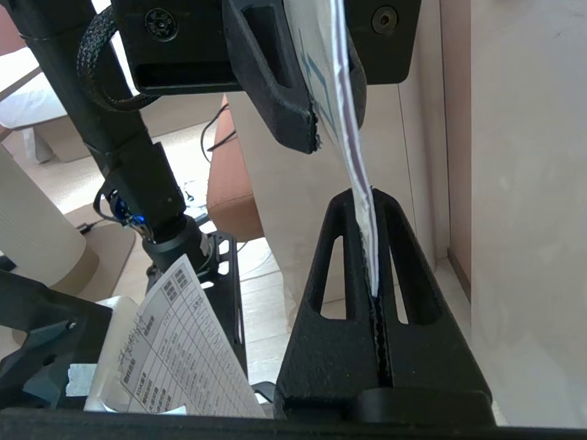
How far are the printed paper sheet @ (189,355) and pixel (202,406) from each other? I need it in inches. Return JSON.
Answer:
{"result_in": 1.4}
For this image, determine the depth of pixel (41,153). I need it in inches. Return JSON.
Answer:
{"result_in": 113.7}
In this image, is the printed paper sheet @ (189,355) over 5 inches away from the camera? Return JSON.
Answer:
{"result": true}
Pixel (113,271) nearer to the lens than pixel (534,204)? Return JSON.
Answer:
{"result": false}
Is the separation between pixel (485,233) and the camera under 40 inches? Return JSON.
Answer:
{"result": true}
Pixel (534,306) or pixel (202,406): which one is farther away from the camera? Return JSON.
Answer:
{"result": "pixel (534,306)"}
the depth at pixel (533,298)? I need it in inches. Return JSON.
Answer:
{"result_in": 20.8}
